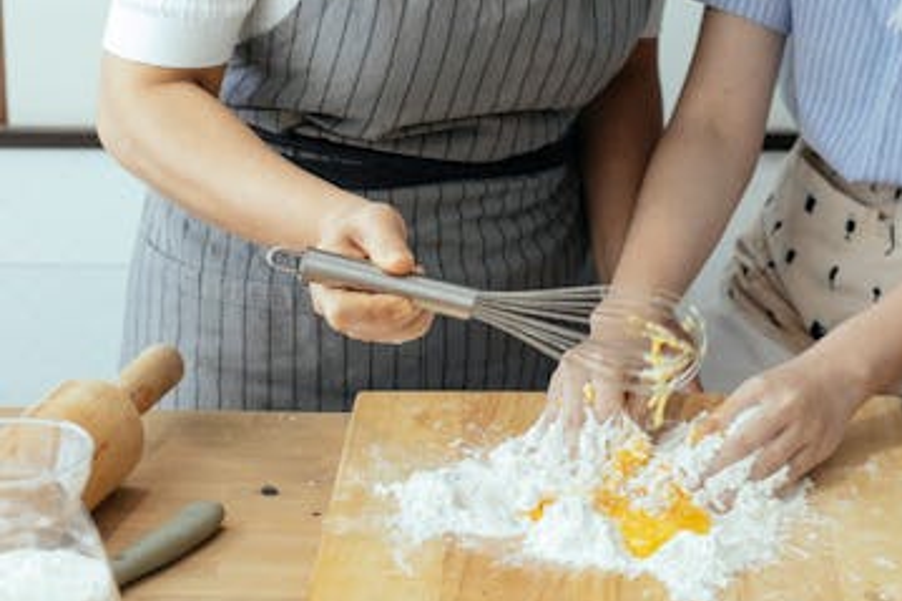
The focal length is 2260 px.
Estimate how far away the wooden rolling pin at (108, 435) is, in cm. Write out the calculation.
Edge pixels: (50, 422), (171, 347)
Real size ~ 9.2 cm
Size in the image = sqrt((171 - 50)**2 + (422 - 347)**2) = 142 px
Distance from the camera = focal length * real size / size in the image = 2260 * 9.2 / 142 = 146.4 cm
